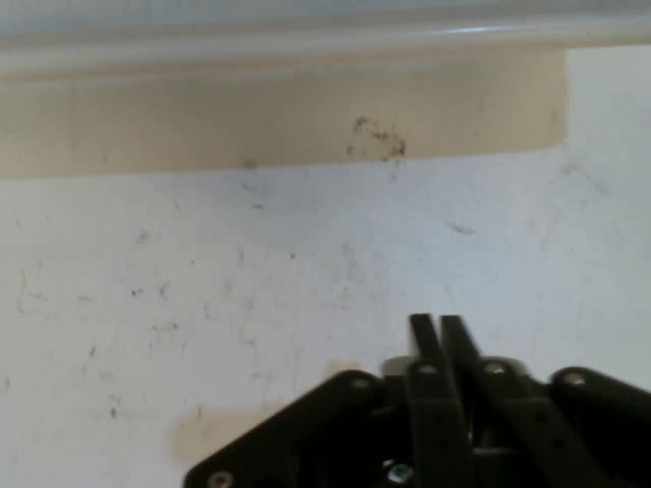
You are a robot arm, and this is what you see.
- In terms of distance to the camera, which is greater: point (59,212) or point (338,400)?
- Point (59,212) is further away.
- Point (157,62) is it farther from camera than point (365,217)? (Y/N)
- N
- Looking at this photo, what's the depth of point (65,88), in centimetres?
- It's roughly 39 cm from the lens.
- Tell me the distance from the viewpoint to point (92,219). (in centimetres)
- Approximately 38 cm.
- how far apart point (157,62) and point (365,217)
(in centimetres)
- They're about 16 cm apart.
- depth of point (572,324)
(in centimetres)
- Looks like 36 cm.
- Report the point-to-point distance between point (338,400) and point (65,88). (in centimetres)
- Straight line: 34 cm.
